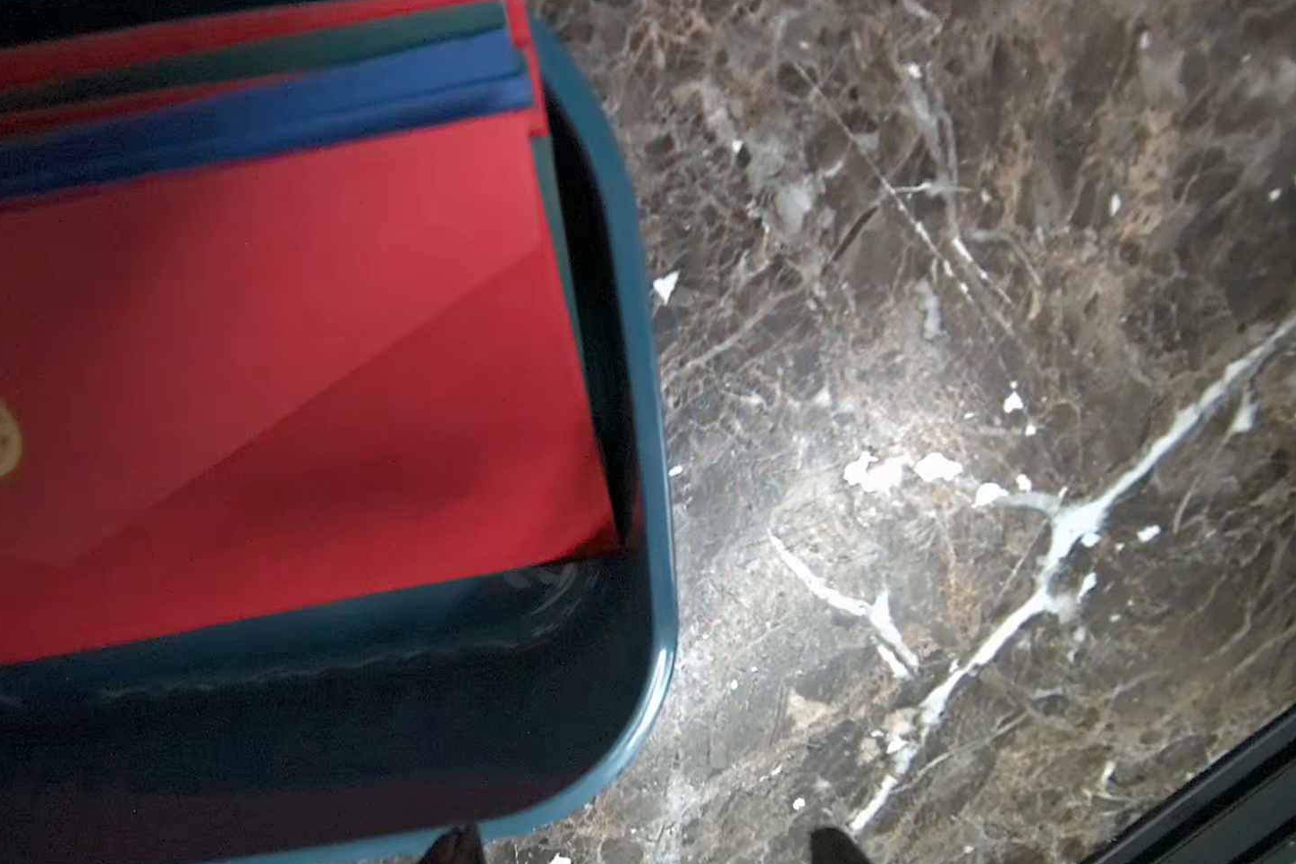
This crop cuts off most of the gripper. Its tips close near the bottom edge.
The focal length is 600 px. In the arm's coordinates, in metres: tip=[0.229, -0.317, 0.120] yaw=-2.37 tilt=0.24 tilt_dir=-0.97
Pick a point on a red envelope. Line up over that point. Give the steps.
Red envelope: pixel (159, 405)
Spot straight below the gripper: (622, 705)
Gap right in the picture ~ -0.087 m
Gap up in the picture ~ 0.064 m
Picture right, in the arm's axes = (cos(yaw), sin(yaw)) = (cos(-2.37), sin(-2.37)) = (-0.717, -0.697)
Picture up, in the arm's axes = (-sin(yaw), cos(yaw)) = (0.697, -0.717)
Move = gap right * picture right + gap up * picture up = -0.087 * (-0.717, -0.697) + 0.064 * (0.697, -0.717) = (0.107, 0.015) m
Target = tip + move = (0.229, -0.317) + (0.107, 0.015) = (0.336, -0.302) m
Length of the move = sqrt(0.107**2 + 0.015**2) = 0.108 m
Lined up before moving (within 0.02 m)? 0.108 >= 0.02, so no
